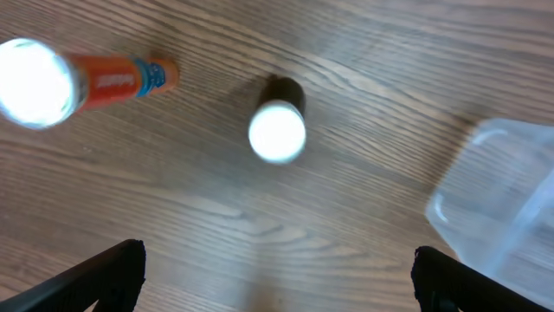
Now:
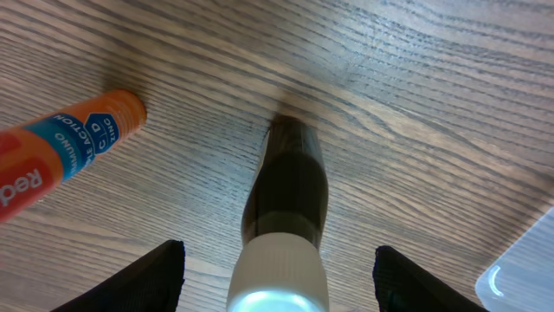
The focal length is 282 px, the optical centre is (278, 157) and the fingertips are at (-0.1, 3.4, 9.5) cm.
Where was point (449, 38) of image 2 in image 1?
[382, 21]
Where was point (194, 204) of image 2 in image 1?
[209, 148]
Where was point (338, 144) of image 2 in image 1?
[315, 96]
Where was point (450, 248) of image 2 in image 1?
[404, 181]
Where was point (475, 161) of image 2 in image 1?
[411, 107]
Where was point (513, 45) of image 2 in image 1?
[423, 25]
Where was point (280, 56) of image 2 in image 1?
[274, 33]
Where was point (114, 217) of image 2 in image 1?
[145, 163]
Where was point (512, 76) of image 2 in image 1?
[424, 45]
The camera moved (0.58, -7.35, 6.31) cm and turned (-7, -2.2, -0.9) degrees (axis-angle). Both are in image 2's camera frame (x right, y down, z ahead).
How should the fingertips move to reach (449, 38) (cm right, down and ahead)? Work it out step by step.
Match in image 1: (382, 21)
Lens distortion: small
With the camera's turn undone = (382, 21) rotated by (7, 2.2, 0.9) degrees = (405, -25)
Disparity in y = -25 - 38 = -63 px
Pixels from centre = -25 - 157 = -182 px
Depth = (focal length × move down - pixels from centre × move ahead) / disparity = (282 × (-7.35) - (-182) × 6.31) / (-63) = (-2072.7 - (-1148.42)) / (-63) = -924.28 / (-63) = 14.7 cm
Right of the camera ≈ 9.1 cm
Down from the camera ≈ -6.2 cm
From the fingertips = (right, down, depth) - fingertips = (9.1, -6.2, 14.7) - (-0.1, 3.4, 9.5) = (9.2, -9.6, 5.2) cm
Between the fingers? no
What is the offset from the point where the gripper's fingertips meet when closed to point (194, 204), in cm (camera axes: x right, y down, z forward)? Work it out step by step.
Match in image 1: (209, 148)
Lens distortion: small
With the camera's turn undone = (209, 148) rotated by (7, 2.2, 0.9) degrees = (220, 112)
Disparity in y = 112 - 204 = -92 px
Pixels from centre = 112 - 157 = -45 px
Depth = (focal length × move down - pixels from centre × move ahead) / disparity = (282 × (-7.35) - (-45) × 6.31) / (-92) = (-2072.7 - (-283.95)) / (-92) = -1788.75 / (-92) = 19.4 cm
Right of the camera = (x - centre x) × depth / focal length = (194 - 278) × 19.4 / 282 = -5.8 cm
Down from the camera = (y - centre y) × depth / focal length = (204 - 157) × 19.4 / 282 = 3.2 cm
From the fingertips = (right, down, depth) - fingertips = (-5.8, 3.2, 19.4) - (-0.1, 3.4, 9.5) = (-5.7, -0.2, 9.9) cm
Between the fingers? no
